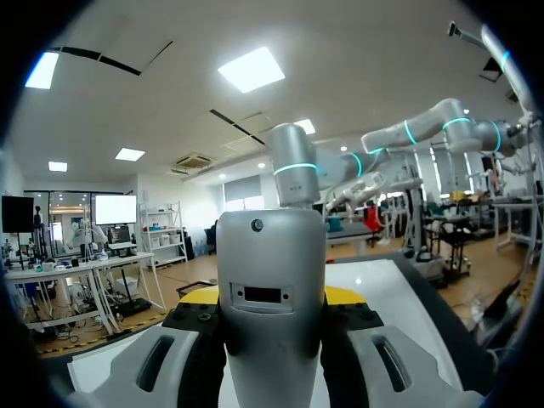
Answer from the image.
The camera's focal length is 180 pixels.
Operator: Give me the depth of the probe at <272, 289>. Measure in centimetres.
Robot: That's 7.2 centimetres.
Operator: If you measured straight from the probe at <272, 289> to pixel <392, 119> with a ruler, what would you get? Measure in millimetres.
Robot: Approximately 4052 millimetres.
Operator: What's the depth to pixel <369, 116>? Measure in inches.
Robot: I'd say 108.7 inches.
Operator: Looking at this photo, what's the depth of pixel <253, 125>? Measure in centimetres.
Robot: It's 295.0 centimetres away.
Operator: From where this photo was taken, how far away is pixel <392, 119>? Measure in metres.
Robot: Somewhere near 2.765 metres.
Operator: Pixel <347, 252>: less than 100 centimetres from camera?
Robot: no
